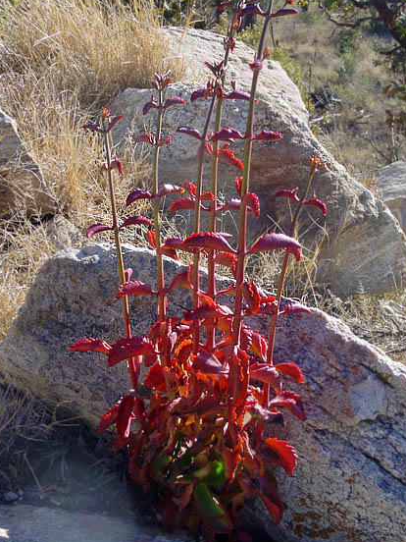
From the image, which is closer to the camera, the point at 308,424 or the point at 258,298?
the point at 258,298

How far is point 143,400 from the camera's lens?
1.75m

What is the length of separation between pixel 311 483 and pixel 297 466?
58 mm

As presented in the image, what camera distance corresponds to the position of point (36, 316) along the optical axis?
2082mm

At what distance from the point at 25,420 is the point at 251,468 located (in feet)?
2.93

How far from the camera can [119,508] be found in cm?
188

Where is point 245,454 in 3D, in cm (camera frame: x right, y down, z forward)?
(10, 45, 155)

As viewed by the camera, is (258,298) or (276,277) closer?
(258,298)

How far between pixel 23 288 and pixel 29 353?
0.63 m

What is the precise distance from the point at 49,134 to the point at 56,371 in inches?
76.8

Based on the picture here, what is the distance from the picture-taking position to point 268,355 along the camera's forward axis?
164cm

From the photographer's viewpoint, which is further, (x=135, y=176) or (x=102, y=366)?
(x=135, y=176)

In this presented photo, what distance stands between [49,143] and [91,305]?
1830mm

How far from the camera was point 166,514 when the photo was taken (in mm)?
1665

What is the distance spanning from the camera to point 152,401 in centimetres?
162

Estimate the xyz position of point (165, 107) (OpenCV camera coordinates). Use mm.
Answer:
(-87, -375, 1446)

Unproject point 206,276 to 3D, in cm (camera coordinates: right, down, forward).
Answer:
(1, 2, 198)

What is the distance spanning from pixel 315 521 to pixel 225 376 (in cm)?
57

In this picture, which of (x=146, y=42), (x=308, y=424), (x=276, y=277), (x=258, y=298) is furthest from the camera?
(x=146, y=42)

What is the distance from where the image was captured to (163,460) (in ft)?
5.36

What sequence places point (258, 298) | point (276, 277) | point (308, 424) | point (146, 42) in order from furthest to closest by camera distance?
point (146, 42) → point (276, 277) → point (308, 424) → point (258, 298)

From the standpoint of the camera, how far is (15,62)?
4.46 m

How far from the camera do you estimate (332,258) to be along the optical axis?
3479 millimetres
